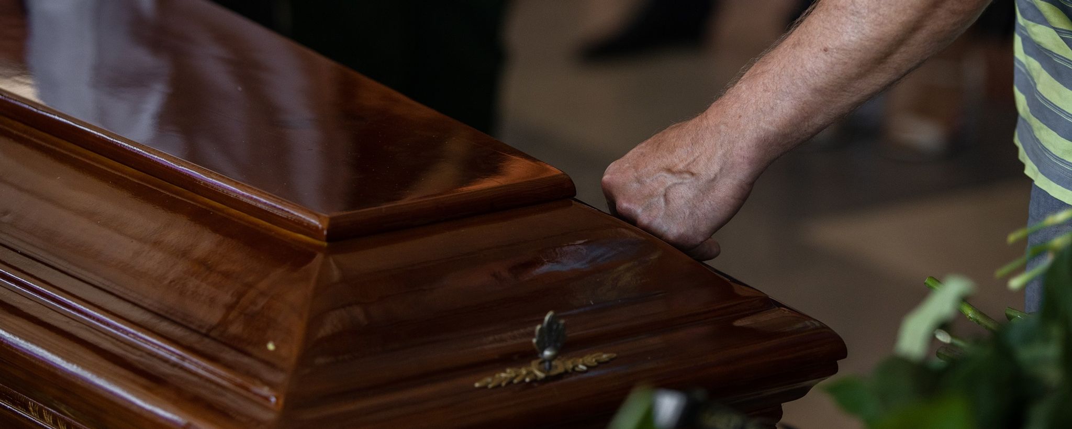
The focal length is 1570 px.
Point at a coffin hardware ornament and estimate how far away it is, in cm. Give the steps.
Position in the image: (547, 357)
Edge pixels: (473, 384), (612, 353)
Apparent span = √((612 - 473)² + (384 - 353)²) = 142 px
Real span ≈ 13.1 cm
Depth = focal length × real span / apparent span = 1570 × 13.1 / 142 = 144.8 cm
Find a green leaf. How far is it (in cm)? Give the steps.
Position in the image: (930, 318)
Edge pixels: (899, 355), (965, 278)
Apparent span = √((965 - 899)² + (355 - 278)²) = 101 px
Real span ≈ 6.9 cm
Depth = focal length × real span / apparent span = 1570 × 6.9 / 101 = 107.3 cm
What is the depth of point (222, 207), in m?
1.606
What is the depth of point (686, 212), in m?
1.875
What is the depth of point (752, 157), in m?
1.866
